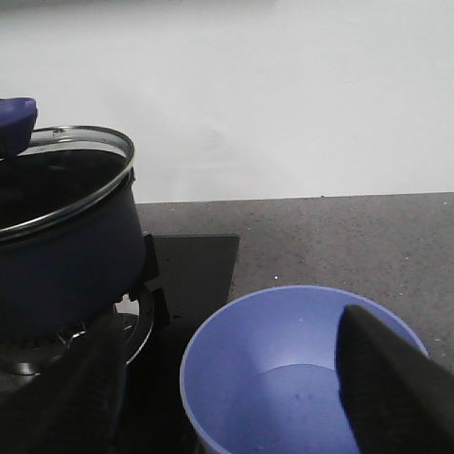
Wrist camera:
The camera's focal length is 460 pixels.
**Question:** If the hand keeps moving straight where it points, how far until the fingertips are level with the pot @ column 36, row 245?
**Answer:** 0.179 metres

**Question:** quick check: the pot @ column 36, row 245 left or right of the tool tip
**Answer:** left

